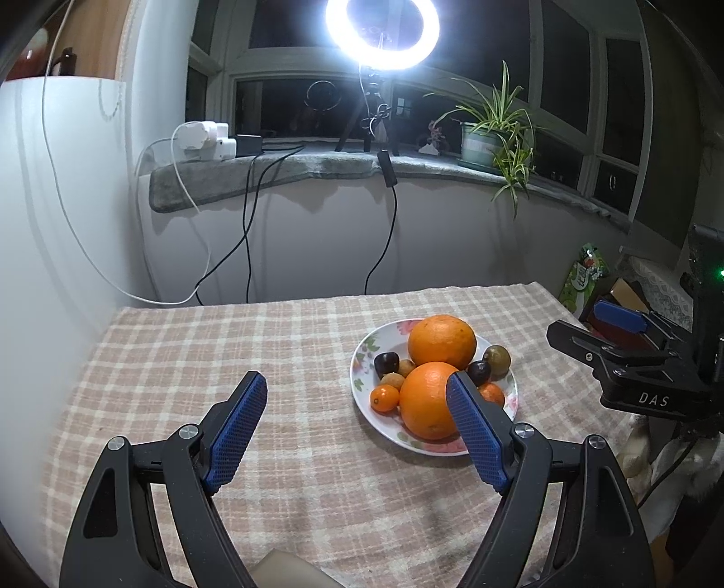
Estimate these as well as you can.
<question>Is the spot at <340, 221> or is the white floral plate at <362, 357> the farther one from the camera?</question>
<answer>the spot at <340, 221></answer>
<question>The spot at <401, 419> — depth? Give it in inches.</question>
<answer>9.5 inches</answer>
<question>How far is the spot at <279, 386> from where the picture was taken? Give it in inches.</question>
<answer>10.9 inches</answer>
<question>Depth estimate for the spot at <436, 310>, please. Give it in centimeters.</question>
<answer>41.4 centimeters</answer>
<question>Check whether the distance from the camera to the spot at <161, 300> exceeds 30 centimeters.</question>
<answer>yes</answer>
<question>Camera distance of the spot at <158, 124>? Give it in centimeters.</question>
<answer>40.1 centimeters</answer>
